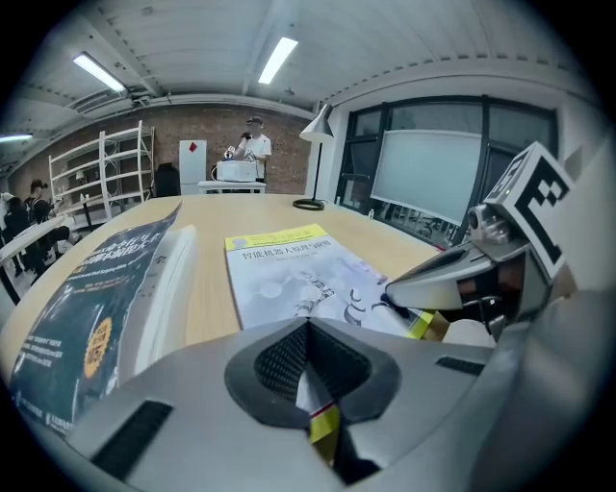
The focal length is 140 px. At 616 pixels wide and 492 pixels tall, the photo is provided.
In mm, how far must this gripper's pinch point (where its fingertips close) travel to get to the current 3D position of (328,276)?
75

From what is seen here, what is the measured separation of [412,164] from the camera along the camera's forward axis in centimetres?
178.1

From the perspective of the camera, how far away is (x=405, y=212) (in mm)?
2105

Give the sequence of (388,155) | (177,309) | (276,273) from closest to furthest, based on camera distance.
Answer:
(177,309)
(276,273)
(388,155)

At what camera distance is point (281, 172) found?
3.56 meters

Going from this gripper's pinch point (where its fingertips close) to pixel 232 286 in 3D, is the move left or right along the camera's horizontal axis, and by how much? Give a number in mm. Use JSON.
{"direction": "left", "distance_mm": 95}

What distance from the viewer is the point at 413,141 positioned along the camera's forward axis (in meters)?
1.66

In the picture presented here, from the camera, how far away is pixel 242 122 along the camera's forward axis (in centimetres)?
257.3

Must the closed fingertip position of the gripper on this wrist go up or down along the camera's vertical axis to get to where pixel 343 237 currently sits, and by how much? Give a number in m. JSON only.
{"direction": "up", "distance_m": 0.076}

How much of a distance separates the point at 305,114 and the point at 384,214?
3.03m

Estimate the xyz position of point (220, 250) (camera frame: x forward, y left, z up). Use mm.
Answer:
(230, 148, -6)

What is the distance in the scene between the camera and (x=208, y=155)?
2.60 meters

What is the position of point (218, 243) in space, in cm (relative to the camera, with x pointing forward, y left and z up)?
(25.0, 16.5, 0.6)

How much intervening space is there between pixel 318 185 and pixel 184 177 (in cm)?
292.9

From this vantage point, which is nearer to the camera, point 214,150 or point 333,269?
point 333,269

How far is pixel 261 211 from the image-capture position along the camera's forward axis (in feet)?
1.58

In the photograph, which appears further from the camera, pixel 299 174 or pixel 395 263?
pixel 299 174

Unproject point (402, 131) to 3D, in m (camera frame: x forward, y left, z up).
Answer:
(1.738, -1.549, 1.880)

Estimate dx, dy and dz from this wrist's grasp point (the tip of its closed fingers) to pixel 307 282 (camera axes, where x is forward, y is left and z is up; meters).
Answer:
(0.058, 0.007, 0.011)

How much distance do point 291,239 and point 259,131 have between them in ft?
7.56

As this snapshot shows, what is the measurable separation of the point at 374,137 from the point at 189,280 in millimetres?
3209

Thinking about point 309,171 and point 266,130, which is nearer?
point 266,130

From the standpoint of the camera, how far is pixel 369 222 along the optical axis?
21.67 inches

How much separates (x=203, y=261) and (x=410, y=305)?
269mm

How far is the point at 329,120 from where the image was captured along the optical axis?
271.0cm

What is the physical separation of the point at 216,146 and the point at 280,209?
138.92 inches

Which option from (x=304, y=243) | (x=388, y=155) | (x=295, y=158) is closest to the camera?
(x=304, y=243)
